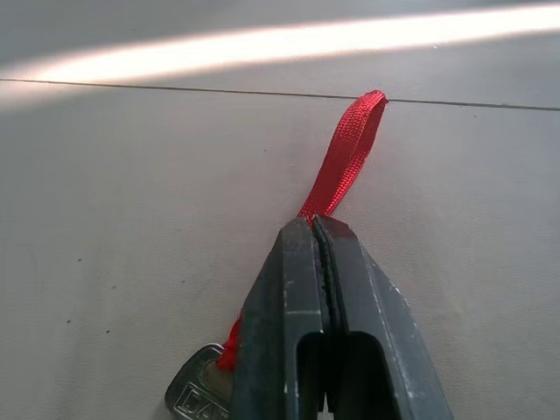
Query: In this picture, how far from the camera is the point at (96,347) (millimetres)? Digits only.
Result: 98
Query: What depth does the camera see the point at (250,36) at (millimetres)? Digits only.
Result: 190
Query: So how far away from us is the point at (426,319) in this picture (millimetres)? Digits only.
Result: 101
Query: I'm checking: the point at (160,328) further than 230 millimetres from the camera?
Result: nope
Query: is the point at (22,338) behind the point at (223,150) depth-wise
Result: nope
Query: The point at (201,285) is how far from the camera (millimetres)? Digits only.
Result: 108
